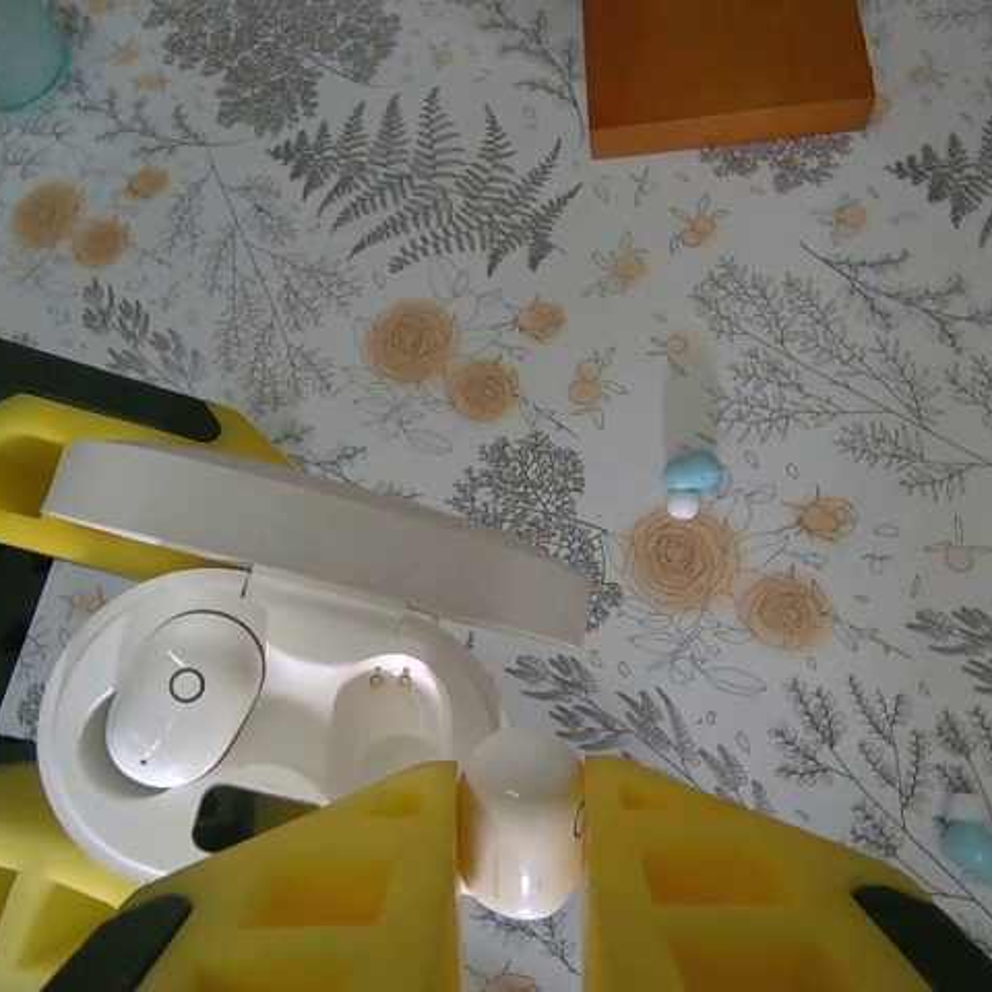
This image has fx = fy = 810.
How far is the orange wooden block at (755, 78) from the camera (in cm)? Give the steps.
Physical size ≈ 12.0 cm
Endpoints: (587, 78), (871, 78)
Size in the image = 871 - 587 = 284 px
Distance = focal length * physical size / size in the image = 810 * 12.0 / 284 = 34.2 cm
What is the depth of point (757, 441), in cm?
31.3
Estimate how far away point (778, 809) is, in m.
0.271
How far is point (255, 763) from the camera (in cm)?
9.9
